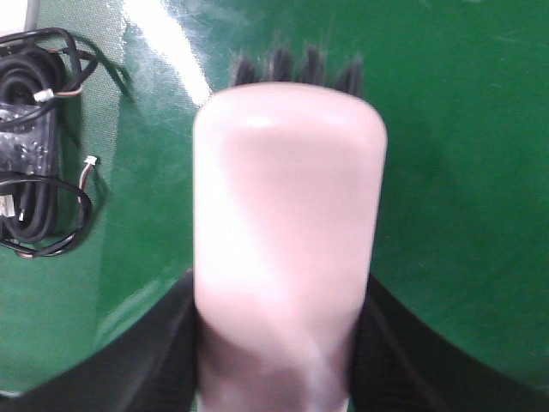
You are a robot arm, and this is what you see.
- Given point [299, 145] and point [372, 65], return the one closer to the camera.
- The closer one is point [299, 145].
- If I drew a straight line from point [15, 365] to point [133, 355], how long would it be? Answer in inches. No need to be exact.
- My estimate is 10 in.
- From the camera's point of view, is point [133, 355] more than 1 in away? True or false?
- True.
